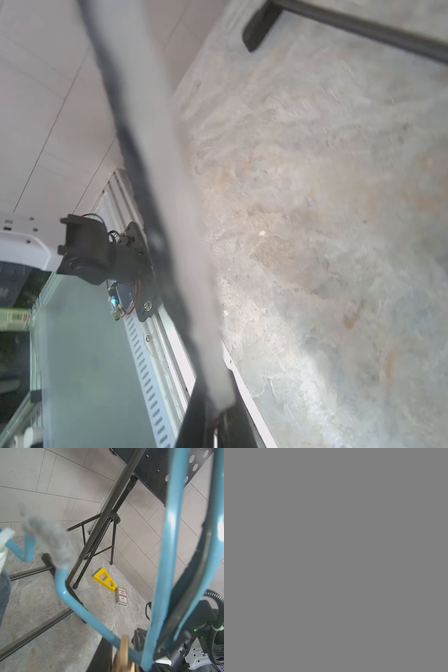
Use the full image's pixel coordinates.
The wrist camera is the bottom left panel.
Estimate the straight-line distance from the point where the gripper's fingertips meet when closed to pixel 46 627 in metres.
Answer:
0.40

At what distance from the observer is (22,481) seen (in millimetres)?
424

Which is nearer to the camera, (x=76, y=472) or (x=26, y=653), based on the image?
(x=26, y=653)

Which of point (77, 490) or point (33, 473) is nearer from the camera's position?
point (33, 473)

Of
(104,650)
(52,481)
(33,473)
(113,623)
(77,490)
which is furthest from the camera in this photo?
(77,490)

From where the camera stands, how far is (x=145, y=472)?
14.71 inches

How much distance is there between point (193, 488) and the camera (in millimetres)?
550

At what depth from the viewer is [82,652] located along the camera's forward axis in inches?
16.16

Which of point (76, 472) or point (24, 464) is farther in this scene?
point (76, 472)

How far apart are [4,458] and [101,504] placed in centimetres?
47.4

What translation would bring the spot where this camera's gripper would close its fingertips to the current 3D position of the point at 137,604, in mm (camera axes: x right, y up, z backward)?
(137, -188, -600)

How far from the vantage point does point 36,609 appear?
0.42 m

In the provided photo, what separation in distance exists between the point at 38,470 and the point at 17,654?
1.632 ft

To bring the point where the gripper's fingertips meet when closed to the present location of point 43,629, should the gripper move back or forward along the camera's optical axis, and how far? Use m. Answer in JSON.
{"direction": "forward", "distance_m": 0.304}

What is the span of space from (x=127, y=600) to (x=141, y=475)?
53.4cm

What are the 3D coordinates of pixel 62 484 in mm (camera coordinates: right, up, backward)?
(-185, 272, -518)

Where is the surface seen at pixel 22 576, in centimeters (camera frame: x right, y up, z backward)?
(-30.4, -5.6, -46.3)

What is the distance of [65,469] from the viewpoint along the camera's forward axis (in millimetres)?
483

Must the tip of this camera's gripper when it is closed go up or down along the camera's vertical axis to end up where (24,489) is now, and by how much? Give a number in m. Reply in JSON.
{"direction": "up", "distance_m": 0.266}

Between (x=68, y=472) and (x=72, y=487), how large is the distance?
0.207 ft

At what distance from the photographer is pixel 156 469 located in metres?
0.38

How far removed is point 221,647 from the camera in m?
0.22

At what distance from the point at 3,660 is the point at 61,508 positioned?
1.721ft

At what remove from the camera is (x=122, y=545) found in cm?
82.7

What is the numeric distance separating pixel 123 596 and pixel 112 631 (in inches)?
7.53

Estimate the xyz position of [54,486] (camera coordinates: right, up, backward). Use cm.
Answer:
(-21.1, 25.4, -50.2)

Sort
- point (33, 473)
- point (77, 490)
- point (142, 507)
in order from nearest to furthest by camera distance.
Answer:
point (33, 473) → point (77, 490) → point (142, 507)
